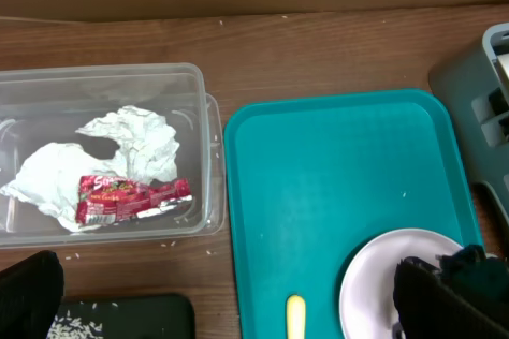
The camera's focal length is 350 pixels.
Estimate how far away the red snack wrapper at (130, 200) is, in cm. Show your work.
Physical size ≈ 13.0 cm
Opposite edges: (80, 200), (189, 200)
Size in pixels = 189 - 80 = 109 px
Distance = focal length · physical size / size in pixels = 350 · 13.0 / 109 = 41.7 cm
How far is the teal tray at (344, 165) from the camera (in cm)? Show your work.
Physical size ≈ 30.4 cm
Opposite edges: (232, 226), (471, 203)
Size in pixels = √((471 - 232)² + (226 - 203)²) = 240 px
Distance = focal length · physical size / size in pixels = 350 · 30.4 / 240 = 44.3 cm
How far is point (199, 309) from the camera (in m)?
0.421
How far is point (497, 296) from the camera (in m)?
0.216
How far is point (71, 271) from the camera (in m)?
0.431
